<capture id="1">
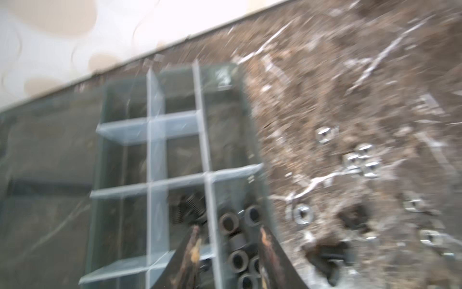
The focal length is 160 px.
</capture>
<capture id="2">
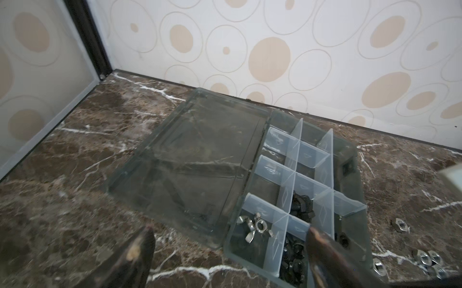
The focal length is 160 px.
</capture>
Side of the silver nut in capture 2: right.
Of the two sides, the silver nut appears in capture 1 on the right.
